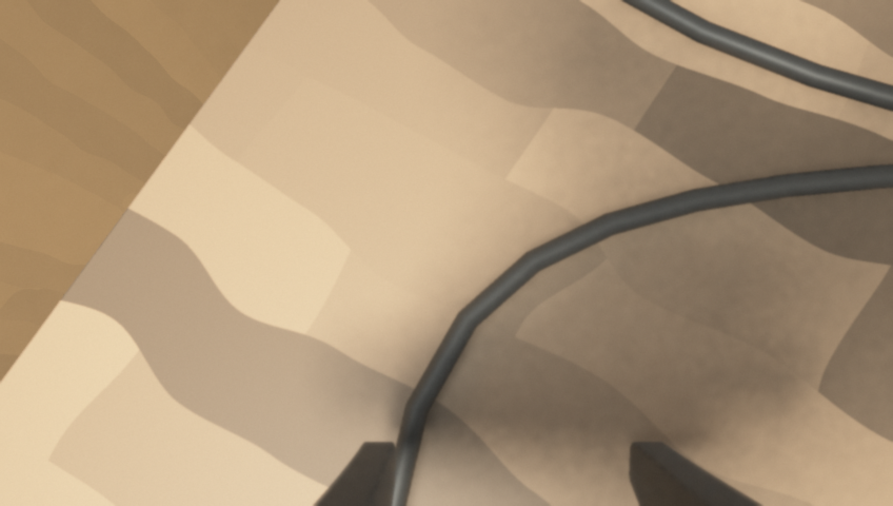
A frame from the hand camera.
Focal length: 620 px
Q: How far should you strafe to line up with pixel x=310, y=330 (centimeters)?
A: Left: 4.9 centimetres.
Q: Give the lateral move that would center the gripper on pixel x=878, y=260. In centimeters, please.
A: Right: 8.7 centimetres.
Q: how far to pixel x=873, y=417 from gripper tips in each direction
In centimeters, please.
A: Right: 8.1 centimetres, up: 0.7 centimetres, forward: 0.8 centimetres.
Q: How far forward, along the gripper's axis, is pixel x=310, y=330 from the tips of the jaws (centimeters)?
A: 2.9 centimetres.
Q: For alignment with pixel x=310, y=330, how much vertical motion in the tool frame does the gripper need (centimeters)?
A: Up: 2.0 centimetres.
